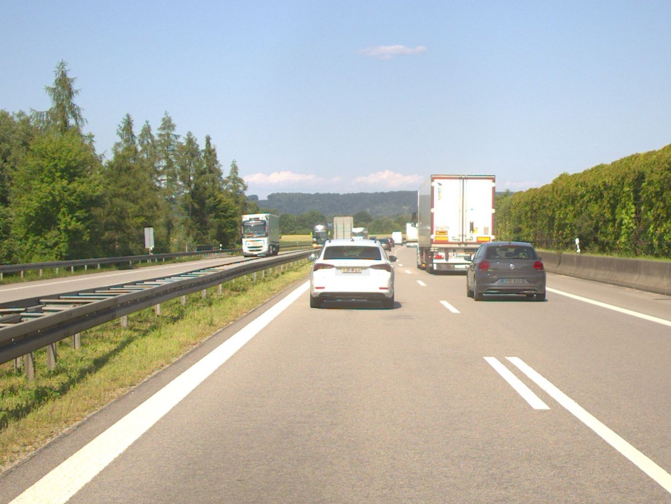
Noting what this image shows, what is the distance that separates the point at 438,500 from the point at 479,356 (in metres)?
10.5

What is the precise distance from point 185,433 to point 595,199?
61951 millimetres

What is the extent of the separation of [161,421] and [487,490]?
3.97m

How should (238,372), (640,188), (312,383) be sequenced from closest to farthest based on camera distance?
(312,383), (238,372), (640,188)

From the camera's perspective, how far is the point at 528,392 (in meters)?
15.1

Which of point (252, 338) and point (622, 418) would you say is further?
point (252, 338)

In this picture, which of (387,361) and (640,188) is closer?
(387,361)

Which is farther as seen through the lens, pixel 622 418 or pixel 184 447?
pixel 622 418

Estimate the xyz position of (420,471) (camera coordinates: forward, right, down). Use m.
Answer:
(10.00, 0.54, 1.38)

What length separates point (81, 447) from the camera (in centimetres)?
1098

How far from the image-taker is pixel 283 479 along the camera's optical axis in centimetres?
965

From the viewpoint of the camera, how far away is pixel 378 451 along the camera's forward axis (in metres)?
10.9

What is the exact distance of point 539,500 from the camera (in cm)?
885

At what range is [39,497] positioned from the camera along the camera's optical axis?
8976 mm

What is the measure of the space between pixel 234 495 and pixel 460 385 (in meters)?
6.94

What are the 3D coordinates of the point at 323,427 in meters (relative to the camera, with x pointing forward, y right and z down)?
(12.43, -0.10, 1.37)

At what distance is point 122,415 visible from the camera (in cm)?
1298

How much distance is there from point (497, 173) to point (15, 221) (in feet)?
89.3

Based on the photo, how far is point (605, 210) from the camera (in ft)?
229

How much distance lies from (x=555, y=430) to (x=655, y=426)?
0.87m

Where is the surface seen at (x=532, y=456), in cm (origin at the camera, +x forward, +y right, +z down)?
(1068, 134, 138)

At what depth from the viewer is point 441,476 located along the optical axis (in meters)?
9.85

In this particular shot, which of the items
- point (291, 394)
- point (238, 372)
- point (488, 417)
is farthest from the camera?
point (238, 372)
